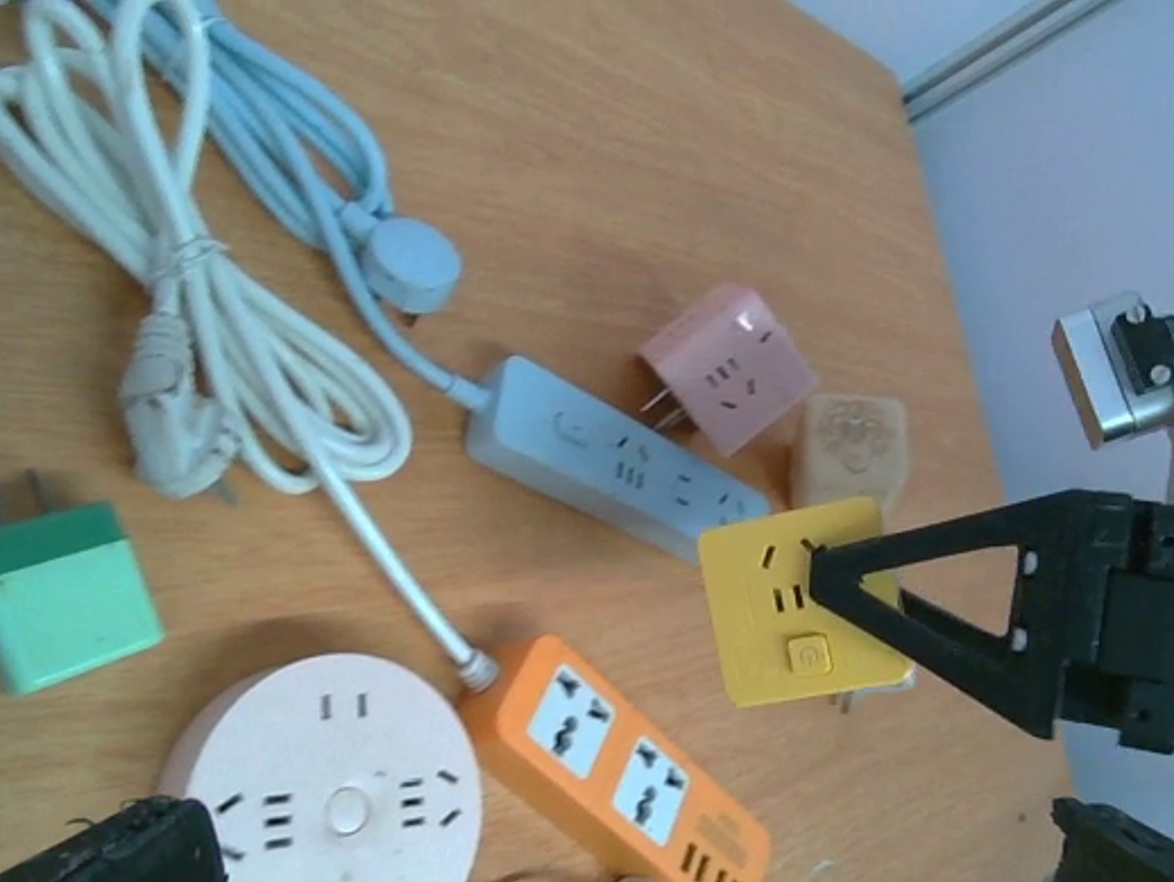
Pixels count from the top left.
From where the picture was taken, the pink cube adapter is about 0.422 m away.
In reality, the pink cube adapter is 0.062 m wide.
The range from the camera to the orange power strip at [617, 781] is 0.353 m.
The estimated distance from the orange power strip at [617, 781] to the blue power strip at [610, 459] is 0.139 m.
